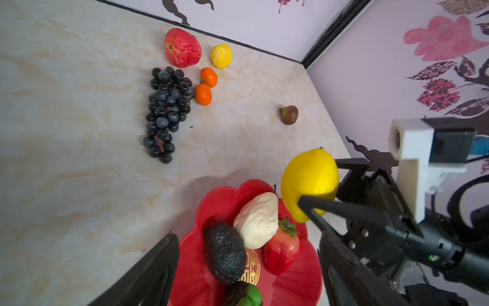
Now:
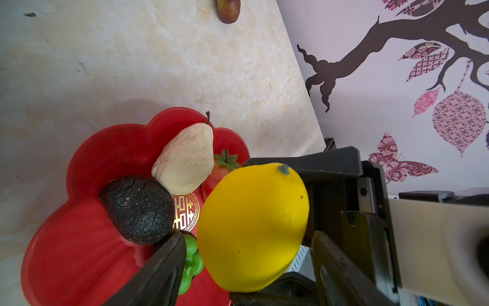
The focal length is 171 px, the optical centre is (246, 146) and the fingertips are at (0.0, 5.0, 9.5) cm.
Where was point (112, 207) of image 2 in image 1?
[212, 241]
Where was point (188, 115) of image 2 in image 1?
[262, 186]
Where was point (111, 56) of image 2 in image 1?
[219, 146]
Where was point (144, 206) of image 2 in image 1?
[230, 246]
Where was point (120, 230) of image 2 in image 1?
[212, 262]
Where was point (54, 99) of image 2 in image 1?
[190, 168]
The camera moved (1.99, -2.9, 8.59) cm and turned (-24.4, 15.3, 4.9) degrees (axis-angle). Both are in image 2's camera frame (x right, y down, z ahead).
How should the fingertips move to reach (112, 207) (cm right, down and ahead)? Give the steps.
Match in image 1: (212, 241)
Lens distortion: small
With the camera's turn undone = (212, 241) rotated by (24.4, -15.3, -4.9) degrees = (174, 168)
Shift in x = 174 - 112 = 62 px
Pixels from centre = 174 - 246 = -72 px
Depth = (focal length * move right - pixels from centre * move ahead) / shift = (171 * 1.99 - (-72) * 8.59) / 62 = (340.29 - (-618.48)) / 62 = 958.77 / 62 = 15.5 cm
Right of the camera ~ -12.1 cm
Down from the camera ~ 5.1 cm
Offset = (right, down, depth) - fingertips = (-12.1, 5.1, 15.5) - (0.0, 5.0, 9.5) = (-12.1, 0.1, 6.0) cm
Between the fingers? no
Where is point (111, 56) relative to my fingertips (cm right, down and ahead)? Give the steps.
Match in image 1: (219, 146)
Lens distortion: small
With the camera's turn undone = (219, 146) rotated by (24.4, -15.3, -4.9) degrees = (159, 70)
Shift in x = 159 - 111 = 48 px
Pixels from centre = 159 - 246 = -87 px
Depth = (focal length * move right - pixels from centre * move ahead) / shift = (171 * 1.99 - (-87) * 8.59) / 48 = (340.29 - (-747.33)) / 48 = 1087.62 / 48 = 22.7 cm
Right of the camera ~ -18.0 cm
Down from the camera ~ -11.2 cm
Offset = (right, down, depth) - fingertips = (-18.0, -11.2, 22.7) - (0.0, 5.0, 9.5) = (-18.0, -16.2, 13.2) cm
Between the fingers? no
